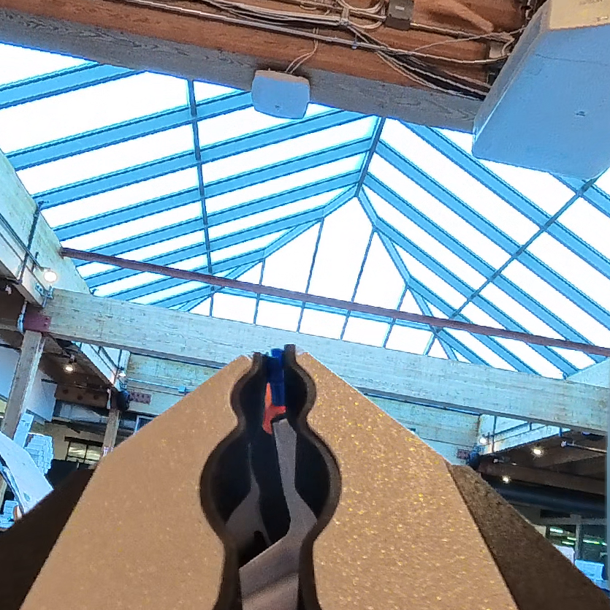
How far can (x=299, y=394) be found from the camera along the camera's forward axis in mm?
119

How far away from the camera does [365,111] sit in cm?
283.2

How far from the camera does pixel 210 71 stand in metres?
2.751

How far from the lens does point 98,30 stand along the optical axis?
2628mm

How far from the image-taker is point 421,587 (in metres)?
0.070

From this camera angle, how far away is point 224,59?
2672 millimetres
